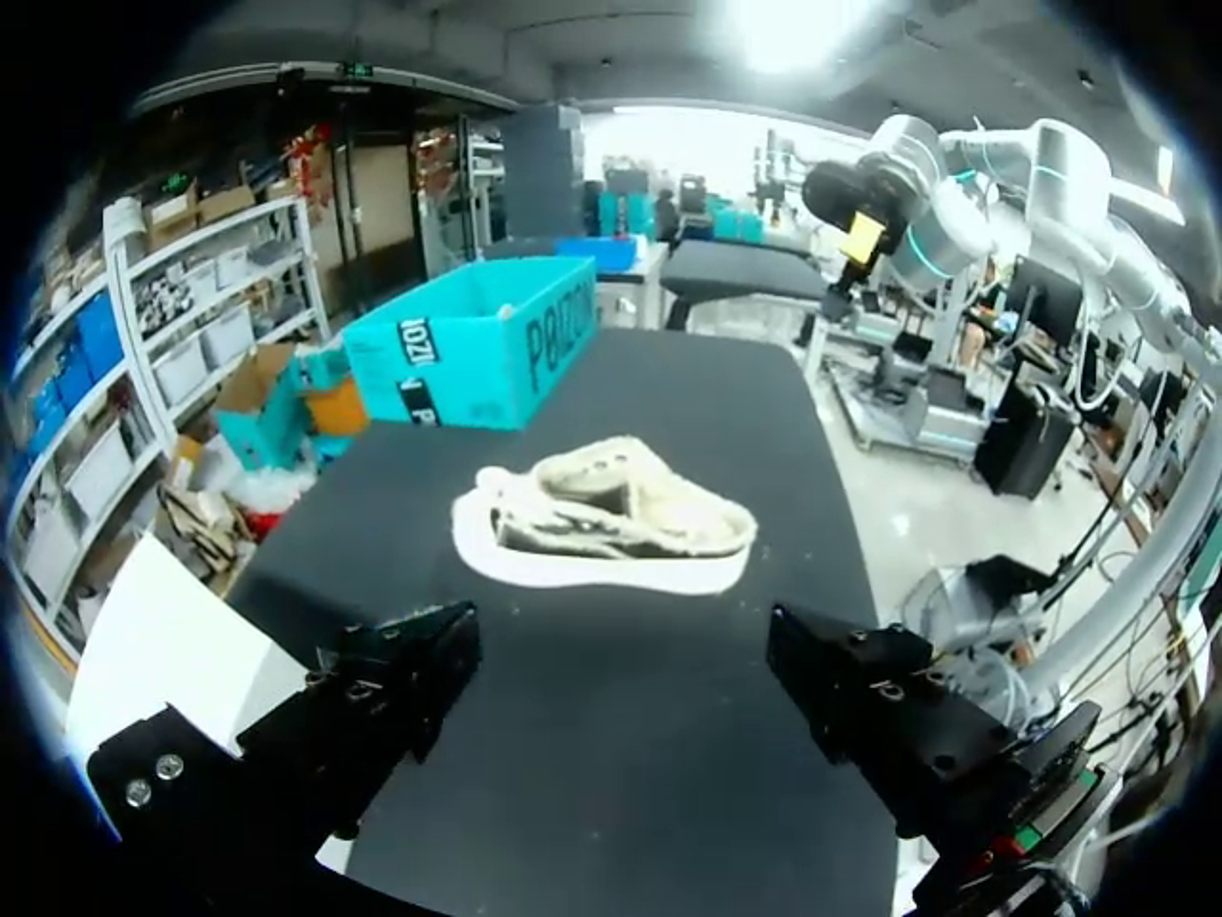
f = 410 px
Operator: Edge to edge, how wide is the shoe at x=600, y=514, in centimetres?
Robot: About 12.1 cm, judging by the image.
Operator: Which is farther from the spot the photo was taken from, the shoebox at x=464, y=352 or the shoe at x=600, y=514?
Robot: The shoebox is deeper.
